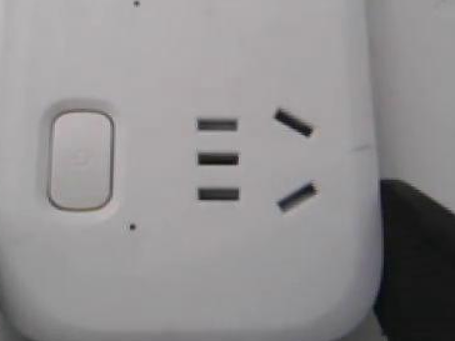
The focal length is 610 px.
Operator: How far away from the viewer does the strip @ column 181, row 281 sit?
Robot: 10.1 cm or so.
